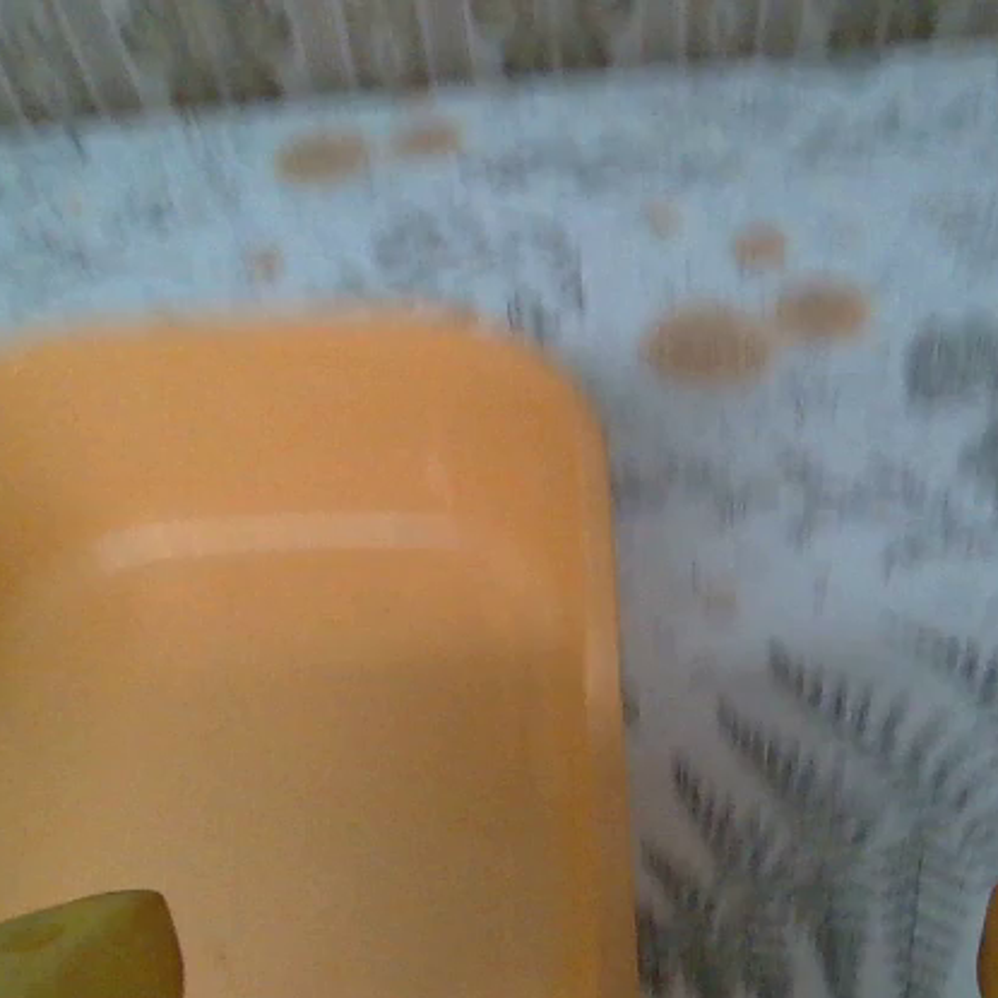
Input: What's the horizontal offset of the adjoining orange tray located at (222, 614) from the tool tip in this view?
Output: 8.6 cm to the left, approximately.
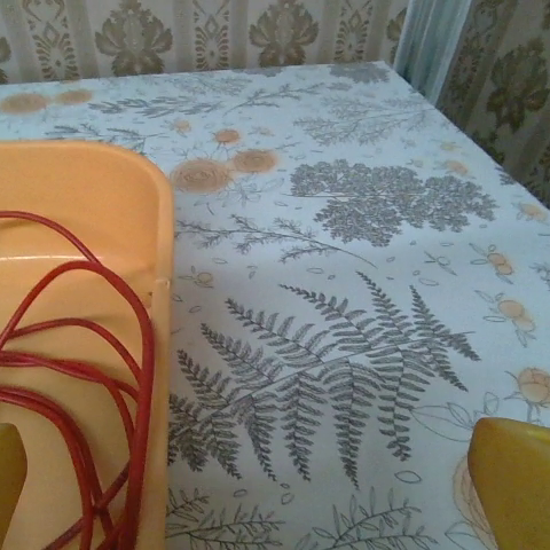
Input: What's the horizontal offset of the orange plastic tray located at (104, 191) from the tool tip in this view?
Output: 6.1 cm to the left, approximately.
